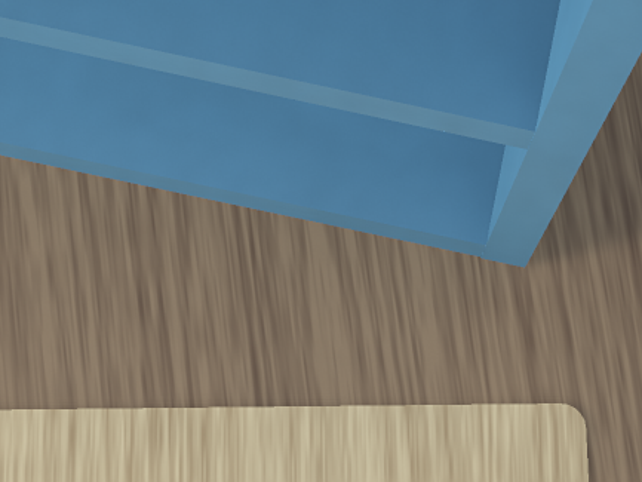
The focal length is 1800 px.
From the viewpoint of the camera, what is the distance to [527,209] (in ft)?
2.065

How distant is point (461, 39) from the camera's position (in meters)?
0.561

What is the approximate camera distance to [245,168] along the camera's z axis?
69.0cm

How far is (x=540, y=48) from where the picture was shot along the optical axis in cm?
56.1

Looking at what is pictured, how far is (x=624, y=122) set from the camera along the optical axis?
0.718 meters

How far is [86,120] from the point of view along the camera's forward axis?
0.693 m

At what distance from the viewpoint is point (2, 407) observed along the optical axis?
0.682 m

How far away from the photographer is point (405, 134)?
695mm

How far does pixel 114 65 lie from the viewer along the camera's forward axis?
69.9cm

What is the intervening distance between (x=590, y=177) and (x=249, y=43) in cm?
20.3

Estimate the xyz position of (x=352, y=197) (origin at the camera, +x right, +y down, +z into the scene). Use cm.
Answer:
(1.2, -1.6, 68.8)

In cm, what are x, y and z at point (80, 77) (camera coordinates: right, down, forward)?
(-9.2, -6.2, 69.8)

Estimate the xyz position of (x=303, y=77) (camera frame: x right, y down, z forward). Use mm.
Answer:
(-5, -50, 556)
